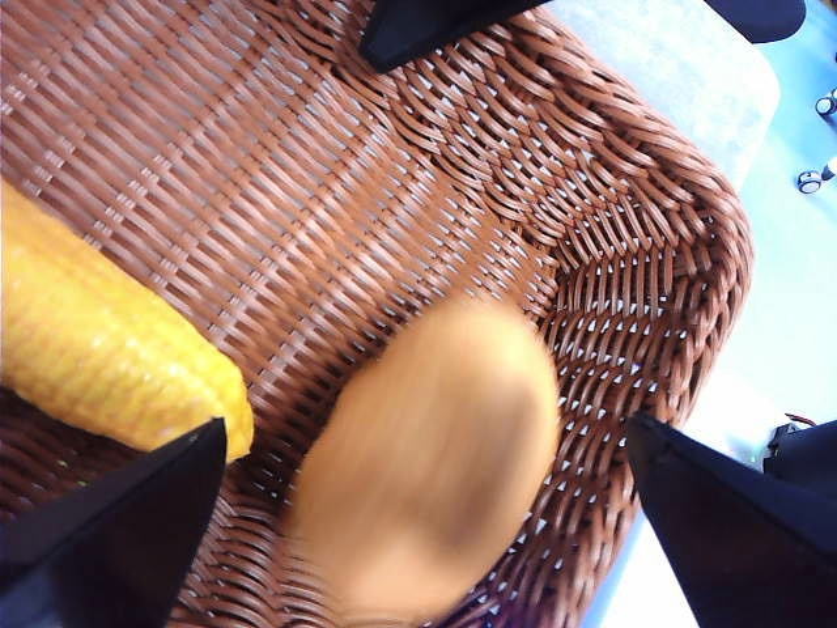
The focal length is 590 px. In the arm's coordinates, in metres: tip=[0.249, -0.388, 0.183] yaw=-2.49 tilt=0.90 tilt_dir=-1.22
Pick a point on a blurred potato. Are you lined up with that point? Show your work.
Blurred potato: at (425, 486)
Spot straight below the gripper: (336, 511)
Gap right in the image ≈ 0.028 m
Gap up in the image ≈ 0.007 m
Image right, in the arm's axes = (cos(yaw), sin(yaw)) = (cos(-2.49), sin(-2.49)) = (-0.795, -0.606)
Image up, in the arm's axes = (-sin(yaw), cos(yaw)) = (0.606, -0.795)
Move = gap right × image right + gap up × image up = 0.028 × (-0.795, -0.606) + 0.007 × (0.606, -0.795) = (-0.018, -0.023) m
Goal = tip + move = (0.249, -0.388) + (-0.018, -0.023) = (0.231, -0.411) m
Distance to move = √((-0.018)² + (-0.023)²) = 0.029 m
Lined up (within 0.02 m)? 0.029 ≥ 0.02, so no
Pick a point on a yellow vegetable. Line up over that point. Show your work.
Yellow vegetable: at (106, 355)
Spot straight below the gripper: (336, 511)
Gap right in the image ≈ -0.080 m
Gap up in the image ≈ 0.040 m
Image right, in the arm's axes = (cos(yaw), sin(yaw)) = (cos(-2.49), sin(-2.49)) = (-0.795, -0.606)
Image up, in the arm's axes = (-sin(yaw), cos(yaw)) = (0.606, -0.795)
Move = gap right × image right + gap up × image up = -0.080 × (-0.795, -0.606) + 0.040 × (0.606, -0.795) = (0.088, 0.017) m
Goal = tip + move = (0.249, -0.388) + (0.088, 0.017) = (0.337, -0.371) m
Distance to move = √(0.088² + 0.017²) = 0.090 m
Lined up already (within 0.02 m)? 0.090 ≥ 0.02, so no
